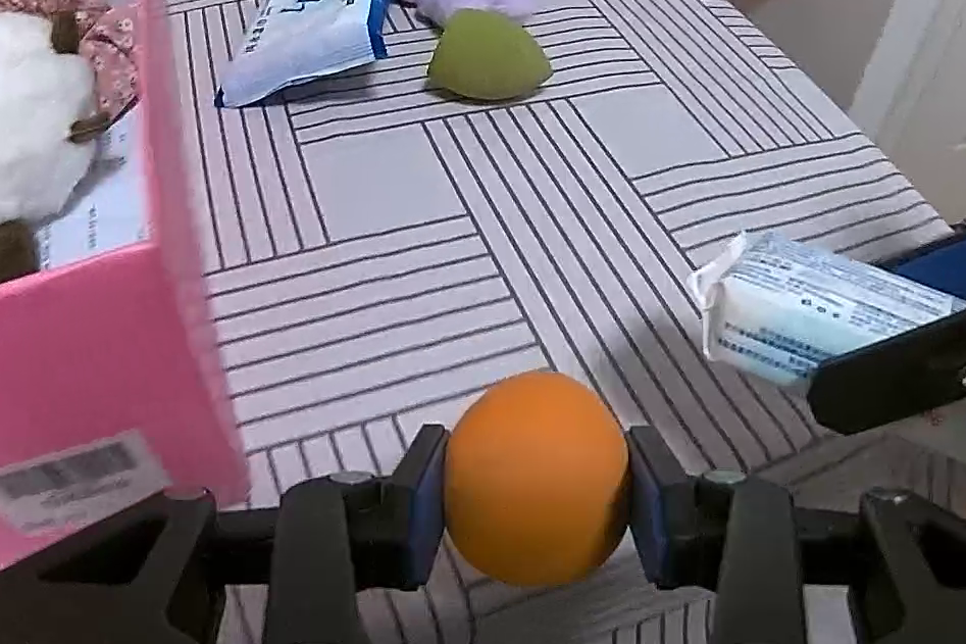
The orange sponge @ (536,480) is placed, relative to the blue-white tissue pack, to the right in this shot.
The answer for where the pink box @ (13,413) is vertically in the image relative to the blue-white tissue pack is down.
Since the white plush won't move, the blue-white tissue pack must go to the left in the image to meet it.
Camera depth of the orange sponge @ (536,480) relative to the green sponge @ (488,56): closer.
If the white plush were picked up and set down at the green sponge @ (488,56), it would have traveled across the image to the right.
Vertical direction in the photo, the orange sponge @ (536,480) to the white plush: up.
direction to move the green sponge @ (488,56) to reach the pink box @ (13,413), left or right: left
